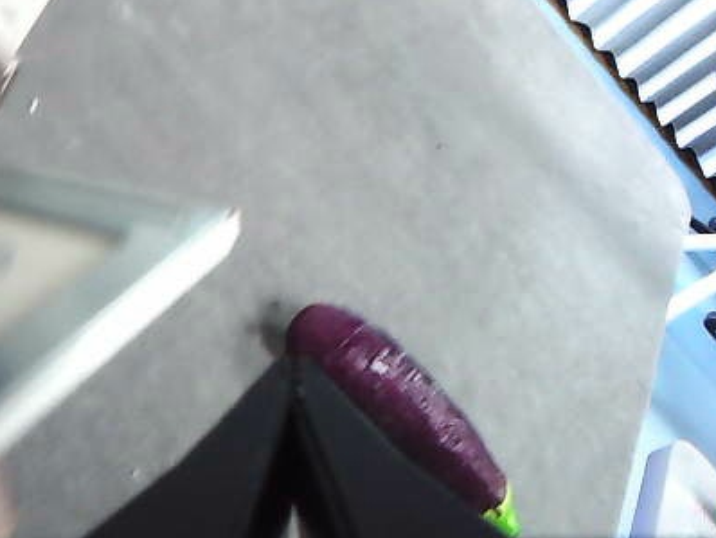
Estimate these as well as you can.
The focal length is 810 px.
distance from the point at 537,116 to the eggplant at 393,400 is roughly 437 mm
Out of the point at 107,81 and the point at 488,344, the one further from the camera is the point at 488,344.
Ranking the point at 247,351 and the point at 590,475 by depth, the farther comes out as the point at 590,475.
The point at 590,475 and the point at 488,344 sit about 106 mm from each other.
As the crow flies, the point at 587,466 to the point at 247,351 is 265 mm.
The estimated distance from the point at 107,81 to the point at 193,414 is 183 mm.
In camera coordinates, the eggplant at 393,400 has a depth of 409 mm.
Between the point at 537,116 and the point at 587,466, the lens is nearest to the point at 587,466.
